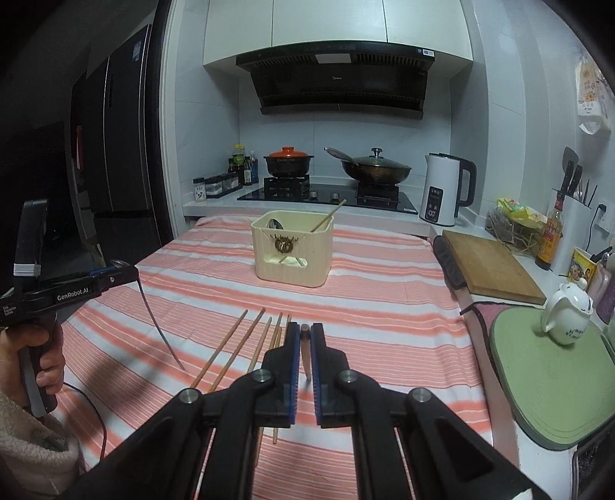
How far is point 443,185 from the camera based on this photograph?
645 millimetres

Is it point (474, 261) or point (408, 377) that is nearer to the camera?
point (408, 377)

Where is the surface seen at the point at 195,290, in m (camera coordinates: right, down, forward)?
(-0.240, 0.054, 0.486)

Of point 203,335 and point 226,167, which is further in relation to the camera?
point 226,167

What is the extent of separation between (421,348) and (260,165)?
4.472 feet

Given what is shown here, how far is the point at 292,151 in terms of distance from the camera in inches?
40.41

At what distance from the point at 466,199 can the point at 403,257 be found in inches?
13.98

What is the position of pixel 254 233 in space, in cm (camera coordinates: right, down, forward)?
(-10.2, -6.8, 48.1)

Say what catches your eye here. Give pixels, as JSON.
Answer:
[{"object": "stove", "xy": [327, 194]}]

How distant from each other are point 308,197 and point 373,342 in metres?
0.763

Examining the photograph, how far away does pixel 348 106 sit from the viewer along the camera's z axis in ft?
3.345

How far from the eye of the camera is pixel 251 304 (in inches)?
17.76

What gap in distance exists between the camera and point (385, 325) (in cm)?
38.9

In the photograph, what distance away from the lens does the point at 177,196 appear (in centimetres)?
91.6

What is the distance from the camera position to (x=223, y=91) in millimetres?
1017

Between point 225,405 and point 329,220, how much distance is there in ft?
1.639

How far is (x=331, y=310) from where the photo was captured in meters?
0.432

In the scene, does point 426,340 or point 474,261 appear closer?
point 426,340
